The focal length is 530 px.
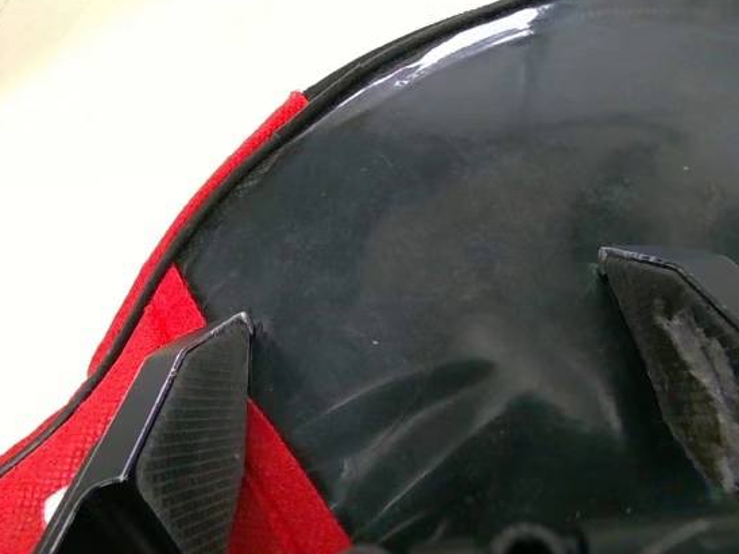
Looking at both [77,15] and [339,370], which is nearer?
[339,370]

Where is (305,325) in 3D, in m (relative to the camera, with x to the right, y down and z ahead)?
(-0.012, 0.009, 0.100)

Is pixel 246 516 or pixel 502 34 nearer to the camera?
pixel 246 516

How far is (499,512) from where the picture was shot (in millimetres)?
84

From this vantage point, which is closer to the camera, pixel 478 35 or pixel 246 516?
pixel 246 516

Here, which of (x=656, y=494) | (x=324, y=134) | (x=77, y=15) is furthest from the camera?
(x=77, y=15)

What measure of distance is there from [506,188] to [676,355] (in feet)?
0.146

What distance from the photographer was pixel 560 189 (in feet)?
0.342

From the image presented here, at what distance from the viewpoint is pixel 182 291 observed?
0.102 m

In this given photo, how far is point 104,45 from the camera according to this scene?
14.5 centimetres

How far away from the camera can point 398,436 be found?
9.0 cm

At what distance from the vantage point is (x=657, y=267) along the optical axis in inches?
3.03

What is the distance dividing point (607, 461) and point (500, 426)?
0.017m

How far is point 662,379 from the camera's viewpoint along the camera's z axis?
80 mm

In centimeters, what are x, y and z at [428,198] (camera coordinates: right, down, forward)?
(1.2, -1.6, 10.7)

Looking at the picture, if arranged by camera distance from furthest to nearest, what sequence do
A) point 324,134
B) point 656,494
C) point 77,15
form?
point 77,15, point 324,134, point 656,494

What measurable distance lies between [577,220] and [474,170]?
22 mm

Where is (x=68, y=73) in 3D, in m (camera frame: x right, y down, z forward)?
(-0.084, -0.057, 0.146)

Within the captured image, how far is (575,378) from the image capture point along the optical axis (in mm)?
91

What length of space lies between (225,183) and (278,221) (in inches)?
0.56

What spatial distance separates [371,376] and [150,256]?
0.060m

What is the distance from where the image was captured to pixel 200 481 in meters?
0.070

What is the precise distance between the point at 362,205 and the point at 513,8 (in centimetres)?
5.7
